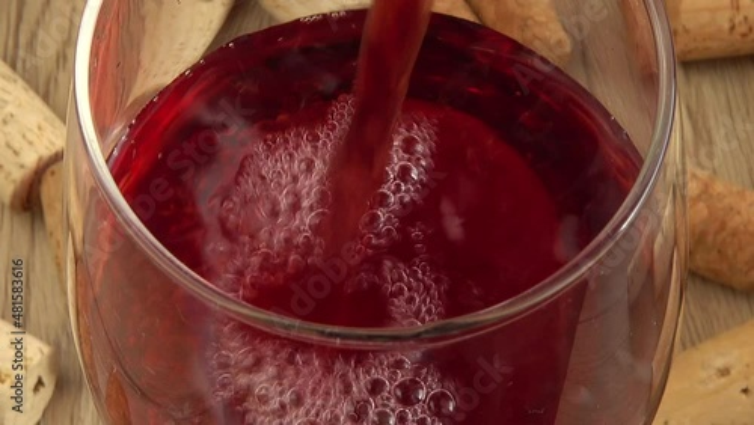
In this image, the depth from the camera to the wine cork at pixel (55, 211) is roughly 435mm.
